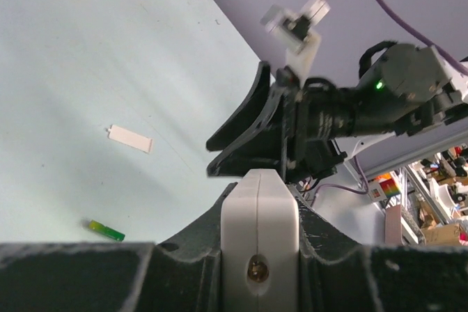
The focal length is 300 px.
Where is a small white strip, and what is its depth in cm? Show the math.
Pixel: (140, 142)
Opposite edges: (108, 130), (151, 146)
Span in pixels = √((151 - 108)² + (146 - 130)²) = 46 px
Physical span ≈ 6.4 cm
Depth = focal length · physical span / span in pixels = 300 · 6.4 / 46 = 41.7 cm
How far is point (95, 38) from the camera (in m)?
0.468
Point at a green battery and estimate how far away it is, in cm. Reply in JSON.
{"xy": [109, 232], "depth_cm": 36.1}
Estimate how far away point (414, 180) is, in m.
1.315
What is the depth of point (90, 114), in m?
0.412
